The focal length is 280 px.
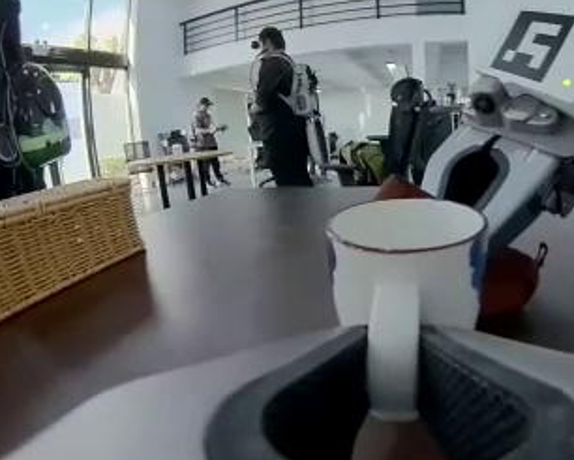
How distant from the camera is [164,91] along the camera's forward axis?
5107 millimetres

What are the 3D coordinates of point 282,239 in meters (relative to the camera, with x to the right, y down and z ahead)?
(-0.007, 0.013, 0.401)

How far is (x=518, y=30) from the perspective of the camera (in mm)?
117

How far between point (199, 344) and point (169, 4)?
6.566m

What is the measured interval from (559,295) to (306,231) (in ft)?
1.055

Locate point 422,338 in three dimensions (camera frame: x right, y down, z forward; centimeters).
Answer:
(4.7, 4.2, 9.4)

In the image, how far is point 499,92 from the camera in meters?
0.137

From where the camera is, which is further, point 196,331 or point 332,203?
point 332,203

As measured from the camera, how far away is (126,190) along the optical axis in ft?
1.315

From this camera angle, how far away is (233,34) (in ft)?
15.552

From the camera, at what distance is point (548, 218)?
283 mm

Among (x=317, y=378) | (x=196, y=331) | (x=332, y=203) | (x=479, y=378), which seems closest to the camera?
(x=479, y=378)

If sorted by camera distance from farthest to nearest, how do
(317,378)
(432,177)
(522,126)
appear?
(432,177) > (522,126) > (317,378)

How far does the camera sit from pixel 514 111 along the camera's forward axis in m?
0.131

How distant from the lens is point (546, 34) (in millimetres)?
96

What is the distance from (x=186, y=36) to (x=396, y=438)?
668.7 cm

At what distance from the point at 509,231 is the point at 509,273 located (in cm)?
3.2

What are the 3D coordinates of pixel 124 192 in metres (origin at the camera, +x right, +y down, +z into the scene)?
(-0.229, -0.046, 0.398)

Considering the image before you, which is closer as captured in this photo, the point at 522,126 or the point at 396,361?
the point at 396,361

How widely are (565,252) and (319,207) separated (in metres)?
0.409

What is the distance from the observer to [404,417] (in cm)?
10.1

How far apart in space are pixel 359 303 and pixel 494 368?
0.061 metres

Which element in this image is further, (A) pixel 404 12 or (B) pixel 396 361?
(A) pixel 404 12
